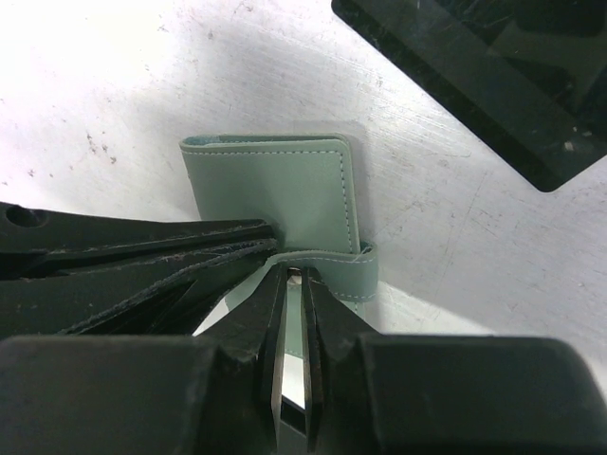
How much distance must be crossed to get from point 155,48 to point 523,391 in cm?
16.9

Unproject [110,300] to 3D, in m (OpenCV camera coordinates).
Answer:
(-0.051, 0.020, 0.098)

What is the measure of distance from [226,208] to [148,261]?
5.2 centimetres

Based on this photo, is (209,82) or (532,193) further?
(209,82)

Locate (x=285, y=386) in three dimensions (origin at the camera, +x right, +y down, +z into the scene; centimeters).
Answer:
(-1.0, 9.9, 22.9)

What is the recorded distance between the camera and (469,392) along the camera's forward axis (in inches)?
1.20

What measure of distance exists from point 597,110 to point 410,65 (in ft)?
0.159

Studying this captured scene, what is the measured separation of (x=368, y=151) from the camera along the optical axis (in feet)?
0.422

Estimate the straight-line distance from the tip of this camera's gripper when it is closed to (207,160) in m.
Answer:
0.057

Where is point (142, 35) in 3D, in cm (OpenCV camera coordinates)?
(-6.5, -7.8, 15.2)

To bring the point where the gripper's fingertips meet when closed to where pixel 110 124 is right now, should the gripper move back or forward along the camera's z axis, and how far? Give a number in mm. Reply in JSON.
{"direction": "forward", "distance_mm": 40}

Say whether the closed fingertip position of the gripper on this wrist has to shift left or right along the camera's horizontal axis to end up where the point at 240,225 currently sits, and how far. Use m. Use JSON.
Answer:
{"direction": "left", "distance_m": 0.020}

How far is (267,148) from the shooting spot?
13.5cm

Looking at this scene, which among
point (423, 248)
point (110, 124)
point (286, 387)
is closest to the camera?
point (423, 248)

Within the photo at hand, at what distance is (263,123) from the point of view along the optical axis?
0.144 metres

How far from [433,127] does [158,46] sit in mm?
113

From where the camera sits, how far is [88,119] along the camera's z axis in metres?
0.196

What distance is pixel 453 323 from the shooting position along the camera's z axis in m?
0.146

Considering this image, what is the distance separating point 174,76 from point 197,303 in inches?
3.68

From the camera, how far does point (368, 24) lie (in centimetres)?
10.8

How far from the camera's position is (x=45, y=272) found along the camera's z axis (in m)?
0.097

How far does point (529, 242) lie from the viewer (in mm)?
117

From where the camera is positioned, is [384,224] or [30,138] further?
[30,138]

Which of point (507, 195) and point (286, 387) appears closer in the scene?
point (507, 195)

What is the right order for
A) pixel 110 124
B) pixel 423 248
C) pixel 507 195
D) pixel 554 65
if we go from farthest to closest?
pixel 110 124, pixel 423 248, pixel 507 195, pixel 554 65

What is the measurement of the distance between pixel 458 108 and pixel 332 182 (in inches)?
1.81

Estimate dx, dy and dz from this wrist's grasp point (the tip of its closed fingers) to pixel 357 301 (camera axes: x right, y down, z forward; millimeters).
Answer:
(25, 12, 1)
